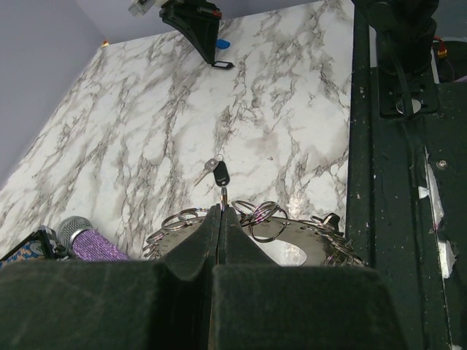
To line up with the small silver key, the gripper must shift left.
Ignoring sideways offset, the small silver key is ahead of the fingertips along the gripper's axis by 22.7 cm.
